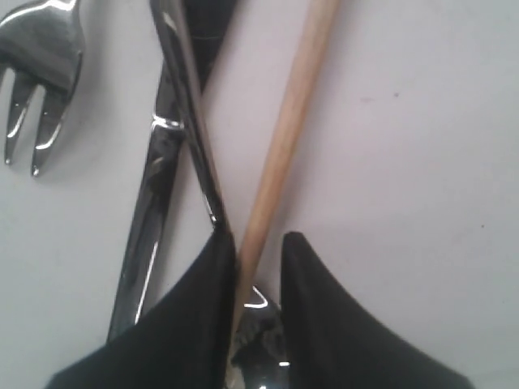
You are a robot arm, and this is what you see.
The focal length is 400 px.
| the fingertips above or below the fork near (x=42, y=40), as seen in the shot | Below. |
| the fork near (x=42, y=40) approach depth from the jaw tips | 14 mm. |
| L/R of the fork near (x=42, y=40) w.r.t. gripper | Left. |
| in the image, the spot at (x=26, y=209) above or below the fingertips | Above. |
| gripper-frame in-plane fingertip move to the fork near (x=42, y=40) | Left by 57 mm, then up by 69 mm. |
